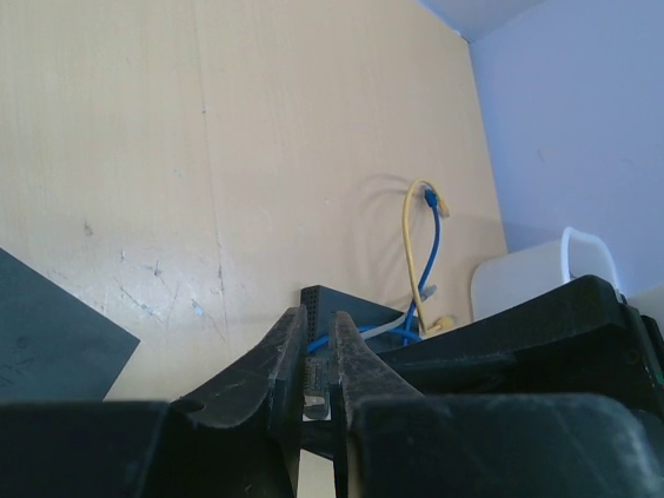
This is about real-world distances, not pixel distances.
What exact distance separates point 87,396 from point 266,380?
22.2cm

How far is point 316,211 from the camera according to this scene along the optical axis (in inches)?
18.43

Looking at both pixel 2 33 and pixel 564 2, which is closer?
pixel 2 33

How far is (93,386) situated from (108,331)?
3.3 centimetres

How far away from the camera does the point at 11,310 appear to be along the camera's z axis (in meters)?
0.24

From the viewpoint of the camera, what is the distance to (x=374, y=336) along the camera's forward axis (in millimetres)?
455

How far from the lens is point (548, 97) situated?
803mm

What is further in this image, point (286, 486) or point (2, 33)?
point (2, 33)

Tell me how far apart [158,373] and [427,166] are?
0.48m

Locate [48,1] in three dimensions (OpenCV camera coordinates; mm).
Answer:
(-191, -166, 316)

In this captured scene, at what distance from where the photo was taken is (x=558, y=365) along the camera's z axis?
0.544 feet

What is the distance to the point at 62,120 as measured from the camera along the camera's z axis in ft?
1.00

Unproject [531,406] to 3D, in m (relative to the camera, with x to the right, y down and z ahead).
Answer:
(0.015, 0.012, 0.033)

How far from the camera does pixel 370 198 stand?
0.54 metres

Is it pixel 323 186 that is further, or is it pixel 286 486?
pixel 323 186

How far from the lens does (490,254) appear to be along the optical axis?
75.7 centimetres

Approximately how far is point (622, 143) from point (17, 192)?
31.54 inches

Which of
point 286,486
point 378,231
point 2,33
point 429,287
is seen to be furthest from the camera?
point 429,287

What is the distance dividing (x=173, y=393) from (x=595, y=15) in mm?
848

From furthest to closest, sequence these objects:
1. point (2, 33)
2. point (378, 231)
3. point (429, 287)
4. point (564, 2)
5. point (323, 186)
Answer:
point (564, 2)
point (429, 287)
point (378, 231)
point (323, 186)
point (2, 33)

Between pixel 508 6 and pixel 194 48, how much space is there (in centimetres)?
64.6

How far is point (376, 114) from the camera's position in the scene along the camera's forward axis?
0.59 metres

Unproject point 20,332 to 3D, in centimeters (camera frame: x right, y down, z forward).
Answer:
(-16.5, 4.4, 24.2)
